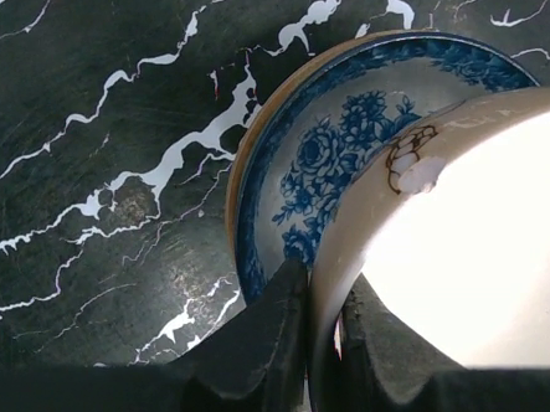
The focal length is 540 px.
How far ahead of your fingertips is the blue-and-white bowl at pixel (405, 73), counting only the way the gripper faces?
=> Around 2.3 inches
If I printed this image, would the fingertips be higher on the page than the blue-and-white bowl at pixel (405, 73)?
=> No
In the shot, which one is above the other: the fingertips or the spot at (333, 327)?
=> The fingertips
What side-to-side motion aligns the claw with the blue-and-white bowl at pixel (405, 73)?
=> Right by 1.0 inches
